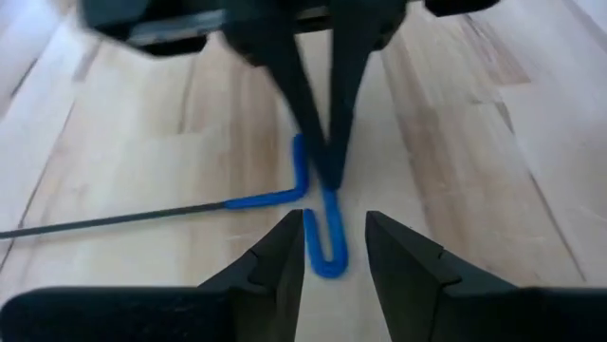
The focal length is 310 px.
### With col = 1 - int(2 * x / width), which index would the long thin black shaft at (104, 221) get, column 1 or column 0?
Column 1

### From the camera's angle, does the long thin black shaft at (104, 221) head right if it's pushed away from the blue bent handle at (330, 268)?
No

